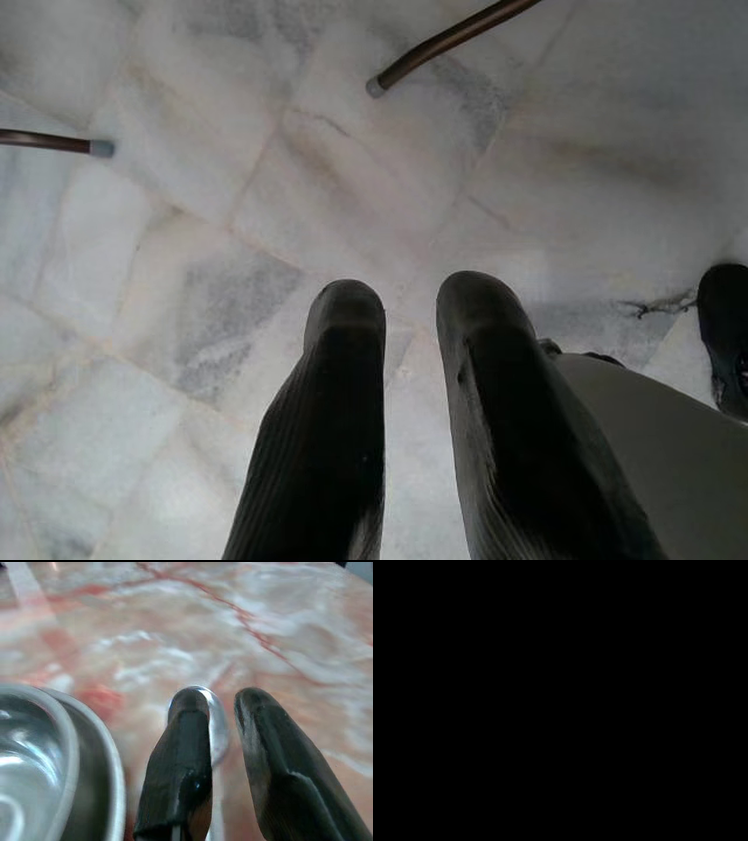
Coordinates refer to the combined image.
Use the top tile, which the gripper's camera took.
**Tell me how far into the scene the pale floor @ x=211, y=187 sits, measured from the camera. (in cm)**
Roughly 69.0cm.

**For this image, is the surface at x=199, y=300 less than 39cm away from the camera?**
No

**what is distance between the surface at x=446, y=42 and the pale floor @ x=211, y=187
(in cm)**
approx 38.2cm

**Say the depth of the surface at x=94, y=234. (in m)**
Somewhere near 0.730m.

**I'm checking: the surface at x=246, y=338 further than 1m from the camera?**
No

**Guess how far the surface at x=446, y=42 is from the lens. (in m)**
Looks like 0.615m.

